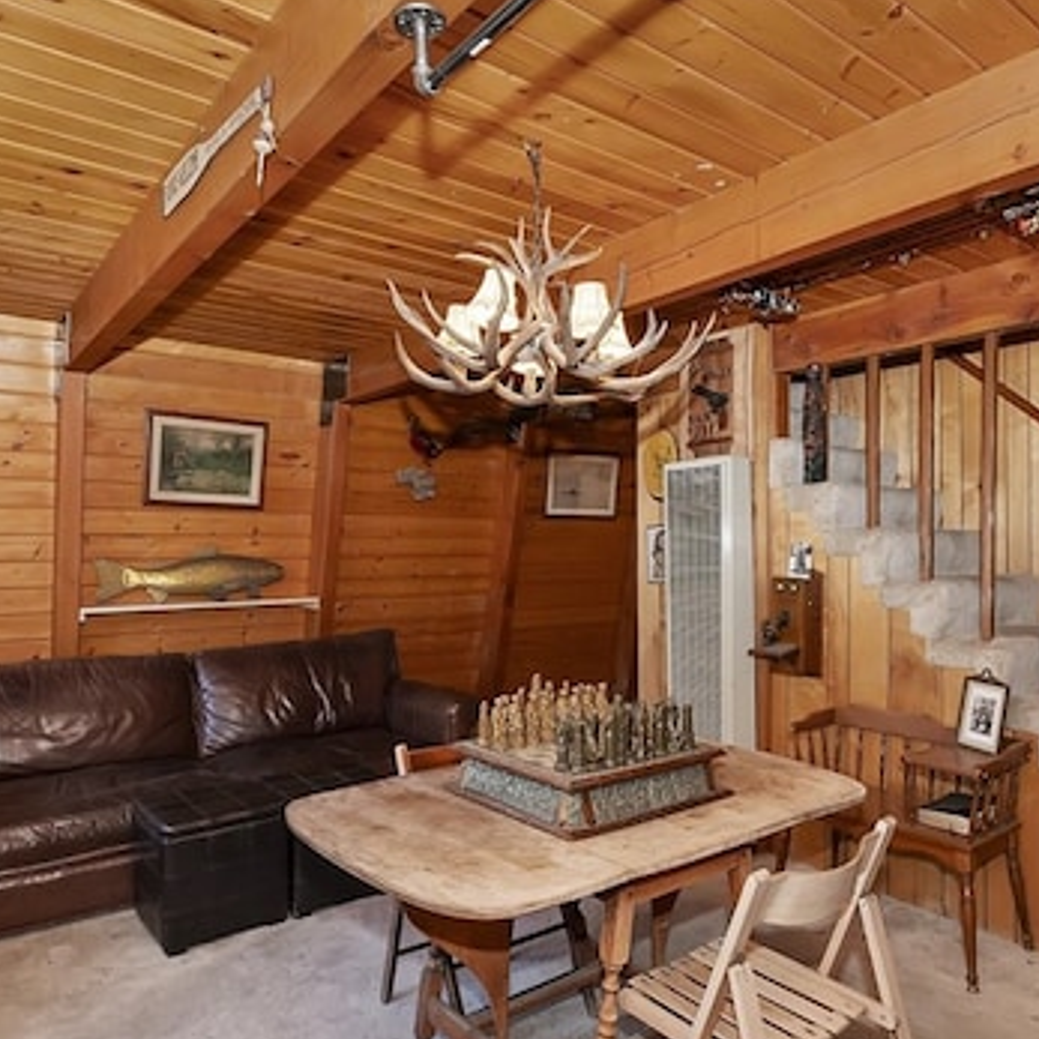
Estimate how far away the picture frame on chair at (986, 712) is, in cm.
307.8
